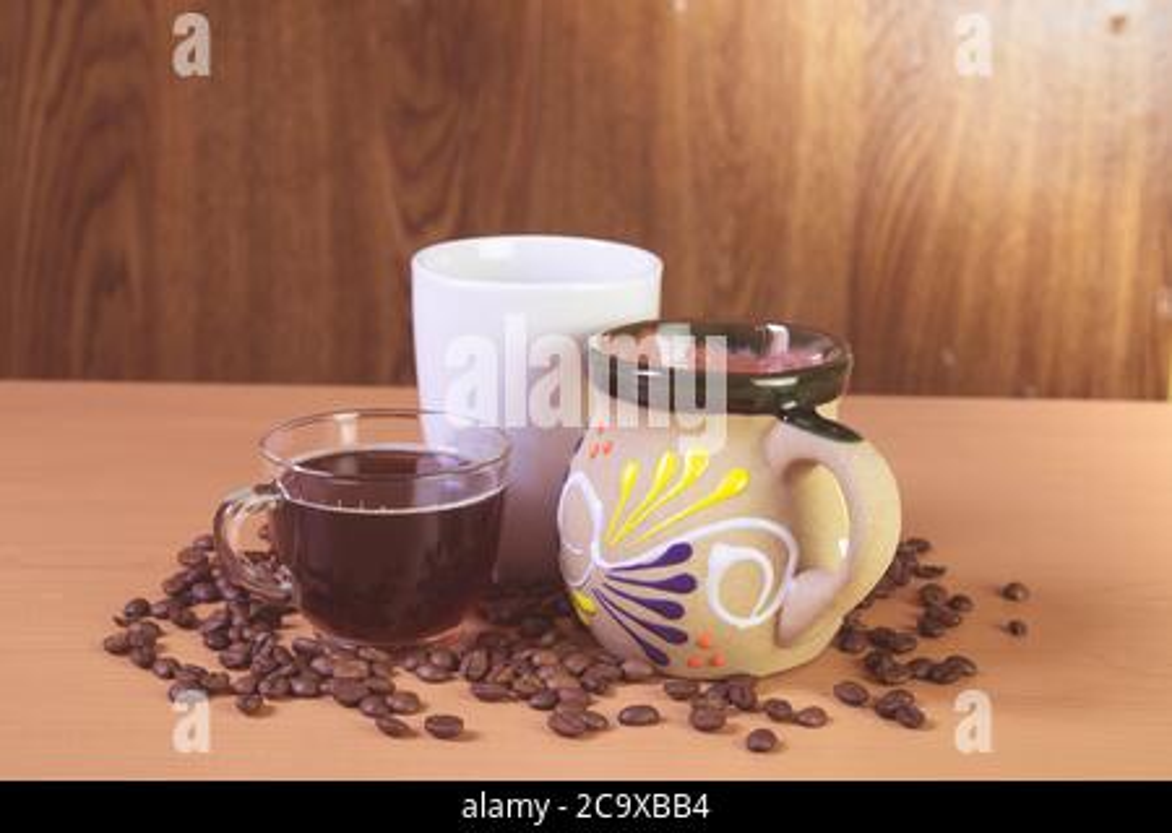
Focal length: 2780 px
[request] More than 0.043 meters wide: is that true of the glass coffee cup @ (373, 521)? (Y/N)
[reply] Y
[request] Where along the depth axis is the white mug rim @ (634, 253), counting from the camera? [m]
[reply] approximately 1.036 meters
[request] Looking at the picture, what's the actual width of the white ceramic mug @ (514, 355)? [m]
[reply] approximately 0.087 meters
[request] Would you mind estimating how wide the painted ceramic jar @ (722, 498) is? [m]
[reply] approximately 0.114 meters
[request] How far is the painted ceramic jar @ (722, 498) located from the white mug rim @ (634, 253)? [m]
[reply] approximately 0.160 meters
[request] Can you measure the glass coffee cup @ (373, 521) to the white ceramic mug @ (514, 355)? [m]
[reply] approximately 0.087 meters
